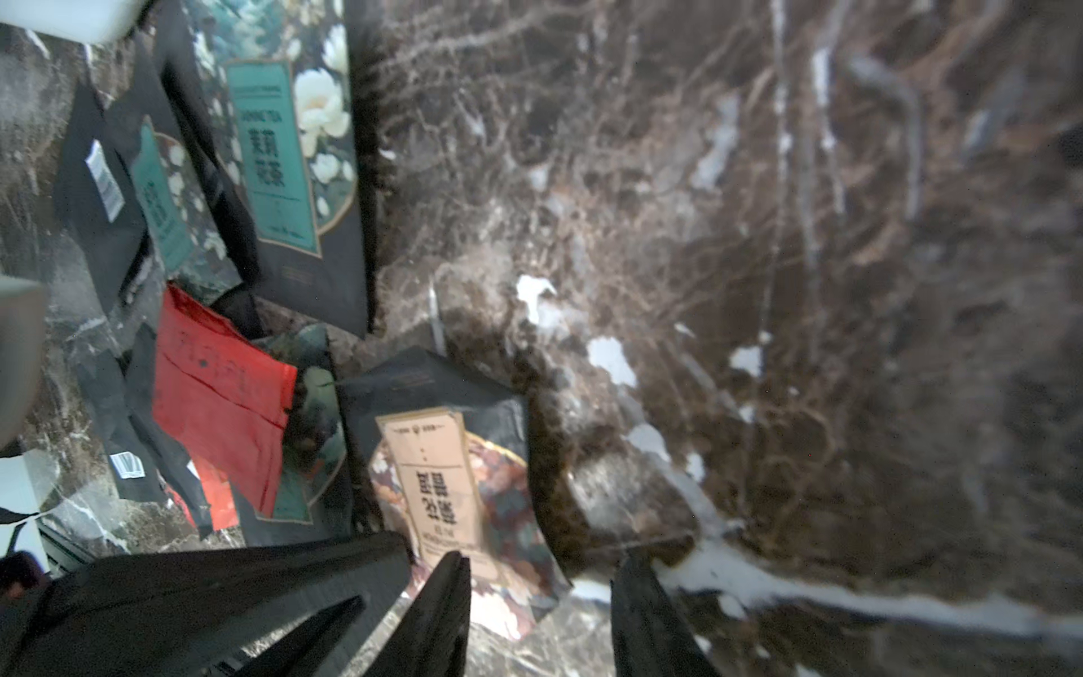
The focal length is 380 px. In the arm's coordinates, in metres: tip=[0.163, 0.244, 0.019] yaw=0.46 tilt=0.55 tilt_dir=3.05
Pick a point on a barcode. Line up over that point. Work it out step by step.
Barcode: at (96, 161)
Going straight down, the gripper lands at: (540, 560)
Error right in the image ≈ -0.251 m
Error up in the image ≈ 0.117 m
Image right, in the arm's axes = (cos(yaw), sin(yaw)) = (cos(0.46), sin(0.46)) = (0.896, 0.444)
Image up, in the arm's axes = (-sin(yaw), cos(yaw)) = (-0.444, 0.896)
Move = error right * image right + error up * image up = -0.251 * (0.896, 0.444) + 0.117 * (-0.444, 0.896) = (-0.277, -0.007) m
Goal = tip + move = (0.163, 0.244) + (-0.277, -0.007) = (-0.114, 0.237) m
Distance to move = sqrt((-0.277)^2 + (-0.007)^2) = 0.277 m
Lined up before moving (within 0.02 m)? 0.277 >= 0.02, so no
